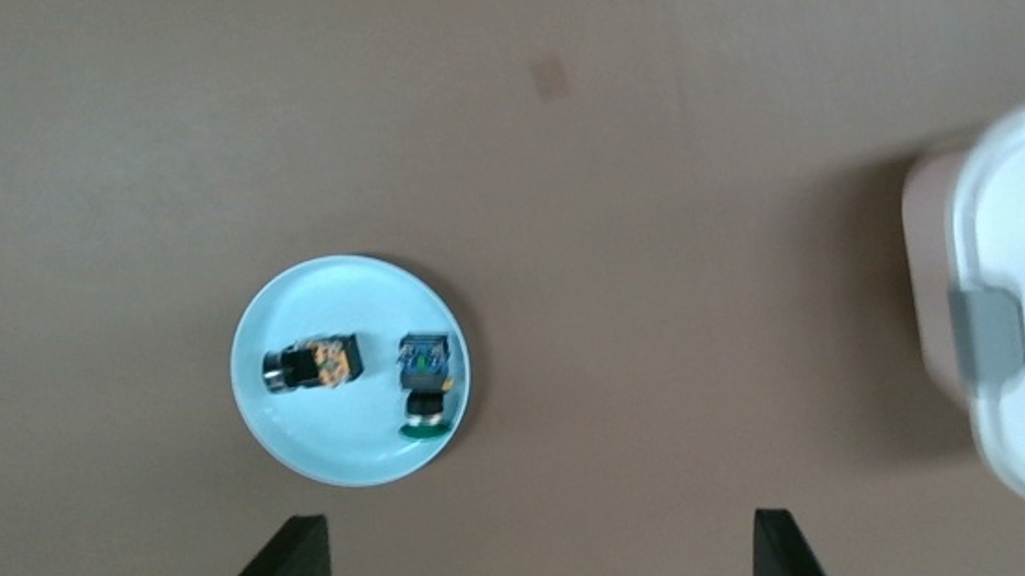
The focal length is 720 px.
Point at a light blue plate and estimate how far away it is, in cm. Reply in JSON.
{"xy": [336, 436], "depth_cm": 58.3}
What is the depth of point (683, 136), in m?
0.550
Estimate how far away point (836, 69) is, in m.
0.543
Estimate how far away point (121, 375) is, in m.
0.578
